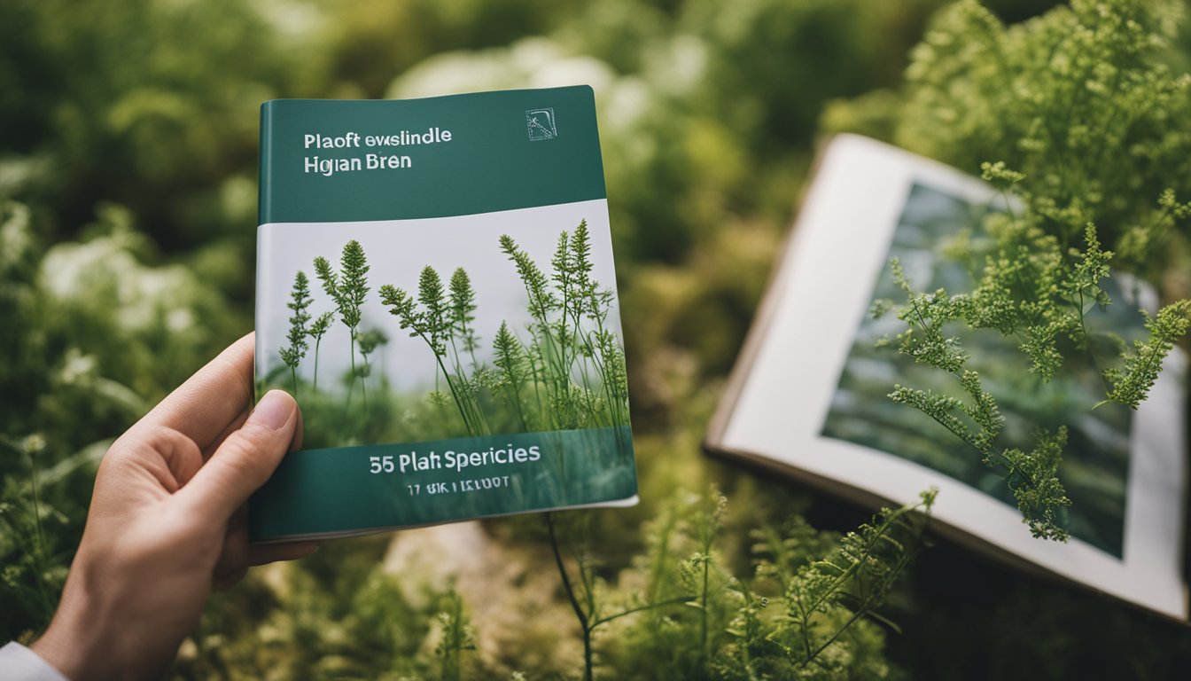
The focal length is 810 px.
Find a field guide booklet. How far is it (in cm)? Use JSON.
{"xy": [439, 313], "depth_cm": 33.6}
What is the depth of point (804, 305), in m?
0.469
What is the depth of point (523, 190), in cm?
34.6
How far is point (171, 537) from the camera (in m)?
0.306
